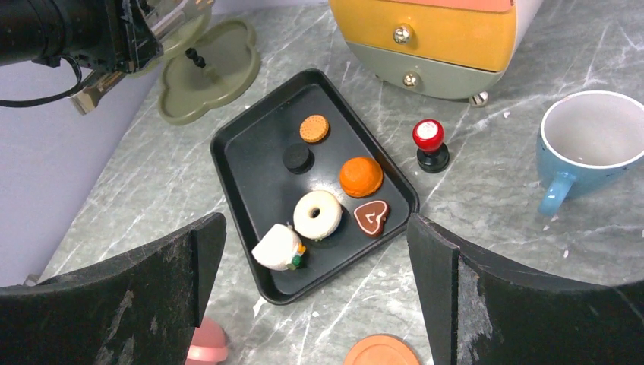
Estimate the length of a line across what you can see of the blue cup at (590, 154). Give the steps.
True size ≈ 9.6 cm
Opposite edges: (590, 90), (590, 192)
Apparent size = 192 - 90 = 102 px
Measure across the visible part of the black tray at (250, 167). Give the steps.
True size ≈ 24.1 cm
Opposite edges: (236, 227), (373, 137)
Apparent size = √((373 - 236)² + (227 - 137)²) = 164 px
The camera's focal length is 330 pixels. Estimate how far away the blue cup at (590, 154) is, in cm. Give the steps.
Depth = focal length × true size / apparent size = 330 × 9.6 / 102 = 31.1 cm
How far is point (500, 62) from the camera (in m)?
0.346
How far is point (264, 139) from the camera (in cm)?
57.5
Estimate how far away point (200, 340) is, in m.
0.383
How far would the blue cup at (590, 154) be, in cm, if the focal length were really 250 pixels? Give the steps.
Depth = focal length × true size / apparent size = 250 × 9.6 / 102 = 23.5 cm
